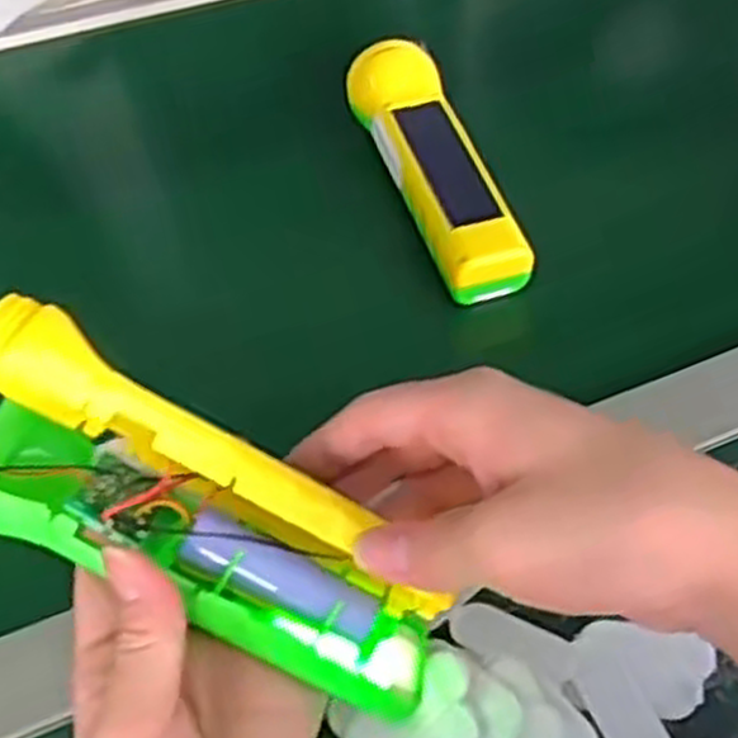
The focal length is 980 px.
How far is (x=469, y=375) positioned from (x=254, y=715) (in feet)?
0.41

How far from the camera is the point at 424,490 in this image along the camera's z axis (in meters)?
0.35

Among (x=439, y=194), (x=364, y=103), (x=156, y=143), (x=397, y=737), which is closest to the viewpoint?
(x=397, y=737)

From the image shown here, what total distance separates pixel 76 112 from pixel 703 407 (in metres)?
0.51

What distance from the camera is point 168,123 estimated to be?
74.6 centimetres

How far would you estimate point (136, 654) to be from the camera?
0.949ft

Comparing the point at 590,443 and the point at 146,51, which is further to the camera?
the point at 146,51

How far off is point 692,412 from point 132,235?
0.49 m

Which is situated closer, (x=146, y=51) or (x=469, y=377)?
(x=469, y=377)

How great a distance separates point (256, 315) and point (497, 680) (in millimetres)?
516

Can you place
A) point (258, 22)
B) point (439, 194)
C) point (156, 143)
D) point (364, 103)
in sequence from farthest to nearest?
point (156, 143) > point (258, 22) > point (364, 103) > point (439, 194)

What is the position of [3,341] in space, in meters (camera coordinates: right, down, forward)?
(-0.105, -0.008, 0.287)

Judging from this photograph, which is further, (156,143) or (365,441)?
(156,143)

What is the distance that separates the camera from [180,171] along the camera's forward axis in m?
0.77

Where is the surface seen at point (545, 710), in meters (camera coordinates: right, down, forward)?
(0.060, 0.114, 0.338)

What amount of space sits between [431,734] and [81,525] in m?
0.14

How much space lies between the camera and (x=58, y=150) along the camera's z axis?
0.77 metres

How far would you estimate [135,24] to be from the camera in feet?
2.25

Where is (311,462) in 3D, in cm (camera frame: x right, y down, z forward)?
(-1.9, 3.0, 32.7)

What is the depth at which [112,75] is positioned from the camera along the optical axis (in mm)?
722

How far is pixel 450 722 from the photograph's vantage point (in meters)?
0.34

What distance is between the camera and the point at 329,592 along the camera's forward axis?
12.68 inches

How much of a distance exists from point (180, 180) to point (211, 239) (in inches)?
2.10
